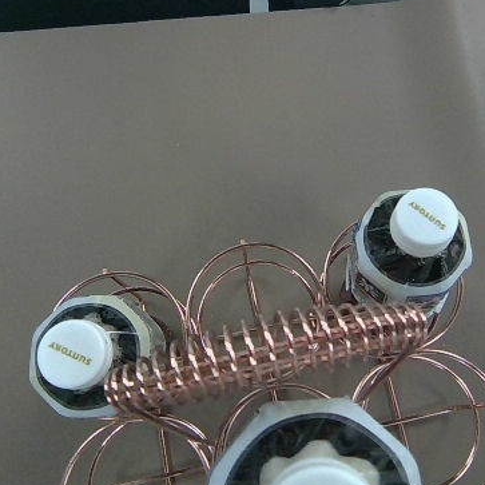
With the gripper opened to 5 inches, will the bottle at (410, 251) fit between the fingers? Yep
